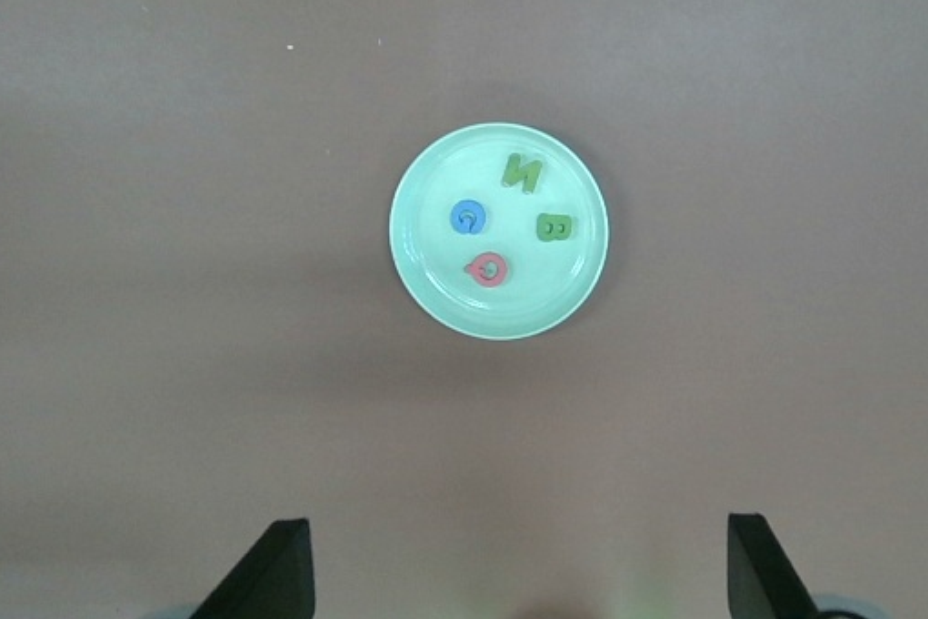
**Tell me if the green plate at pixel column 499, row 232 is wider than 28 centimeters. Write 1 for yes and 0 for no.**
0

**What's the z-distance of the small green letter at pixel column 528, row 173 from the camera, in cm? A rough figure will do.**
65 centimeters

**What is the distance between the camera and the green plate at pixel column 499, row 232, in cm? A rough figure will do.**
66 centimeters

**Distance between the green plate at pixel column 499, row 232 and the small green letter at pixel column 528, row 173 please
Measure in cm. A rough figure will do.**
6 centimeters

